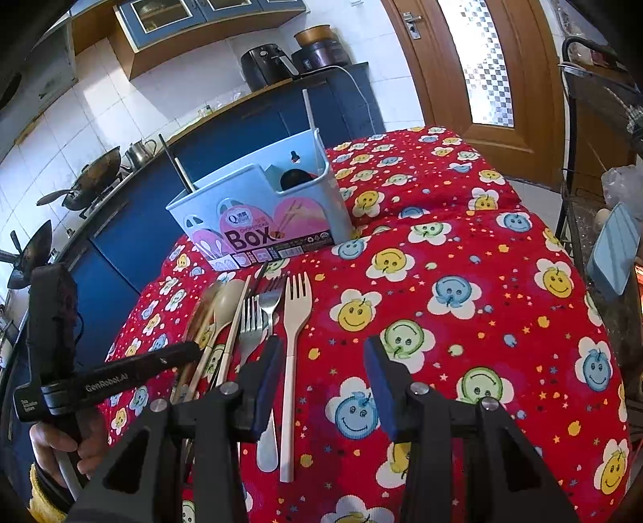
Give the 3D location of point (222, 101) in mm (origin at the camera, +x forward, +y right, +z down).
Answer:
(901, -487, -873)

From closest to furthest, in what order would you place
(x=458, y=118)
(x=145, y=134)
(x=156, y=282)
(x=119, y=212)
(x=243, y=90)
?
1. (x=156, y=282)
2. (x=119, y=212)
3. (x=145, y=134)
4. (x=458, y=118)
5. (x=243, y=90)

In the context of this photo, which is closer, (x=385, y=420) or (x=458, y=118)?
(x=385, y=420)

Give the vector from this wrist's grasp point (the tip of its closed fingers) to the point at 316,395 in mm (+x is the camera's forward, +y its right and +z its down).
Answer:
(16, -5, 37)

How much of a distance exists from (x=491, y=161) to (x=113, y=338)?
77.69 inches

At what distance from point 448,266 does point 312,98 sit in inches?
44.71

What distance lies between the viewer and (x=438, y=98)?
3.266 feet

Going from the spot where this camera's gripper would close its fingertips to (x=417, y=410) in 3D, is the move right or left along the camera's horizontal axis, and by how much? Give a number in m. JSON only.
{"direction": "right", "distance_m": 0.030}

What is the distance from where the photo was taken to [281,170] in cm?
25.5

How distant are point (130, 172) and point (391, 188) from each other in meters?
1.208

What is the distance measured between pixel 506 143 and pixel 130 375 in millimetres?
1612

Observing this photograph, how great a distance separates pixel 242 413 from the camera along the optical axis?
6.9 centimetres

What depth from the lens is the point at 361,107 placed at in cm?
116.6

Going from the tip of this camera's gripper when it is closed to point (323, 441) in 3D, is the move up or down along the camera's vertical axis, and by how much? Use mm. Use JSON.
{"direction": "down", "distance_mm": 59}

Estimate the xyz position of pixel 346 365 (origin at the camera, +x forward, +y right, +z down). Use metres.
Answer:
(0.153, 0.016, 0.056)

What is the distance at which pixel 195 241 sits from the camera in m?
0.269

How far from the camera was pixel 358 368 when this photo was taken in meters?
0.148

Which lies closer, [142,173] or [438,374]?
[438,374]

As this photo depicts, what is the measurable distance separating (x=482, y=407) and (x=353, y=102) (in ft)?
4.838

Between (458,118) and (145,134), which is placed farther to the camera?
(458,118)

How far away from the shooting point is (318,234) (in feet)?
0.800

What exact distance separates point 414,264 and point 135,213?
79.9cm

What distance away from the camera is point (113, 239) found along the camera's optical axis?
0.558 metres

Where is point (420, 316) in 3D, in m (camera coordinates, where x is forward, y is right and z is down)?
(0.155, 0.066, 0.024)

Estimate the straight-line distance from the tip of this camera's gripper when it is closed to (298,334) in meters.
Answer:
0.059

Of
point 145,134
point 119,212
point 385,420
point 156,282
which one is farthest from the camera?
point 145,134

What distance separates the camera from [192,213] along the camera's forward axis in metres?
0.239
